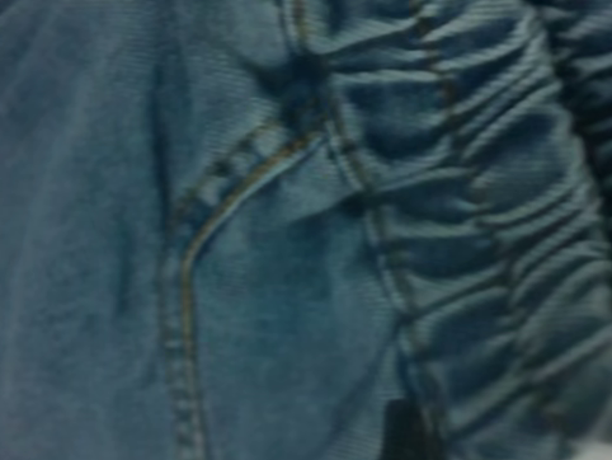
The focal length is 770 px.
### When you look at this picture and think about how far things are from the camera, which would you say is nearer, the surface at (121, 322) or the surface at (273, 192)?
the surface at (273, 192)

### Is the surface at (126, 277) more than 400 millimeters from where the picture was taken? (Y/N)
N

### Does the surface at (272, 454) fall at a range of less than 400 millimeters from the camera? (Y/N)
Y

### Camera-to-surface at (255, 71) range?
180 millimeters

